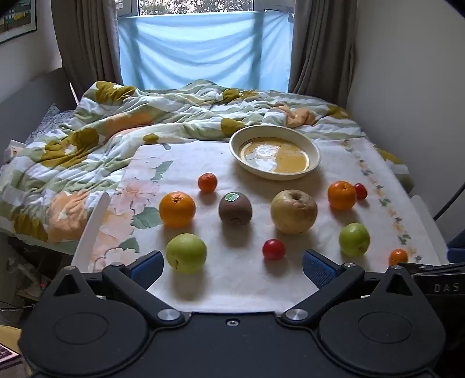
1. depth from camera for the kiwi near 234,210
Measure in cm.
31.7 cm.
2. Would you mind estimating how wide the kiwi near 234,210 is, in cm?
4.9 cm.
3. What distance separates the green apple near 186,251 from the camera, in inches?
10.2 in.
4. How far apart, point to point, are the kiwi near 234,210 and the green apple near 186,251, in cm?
9.7 cm.
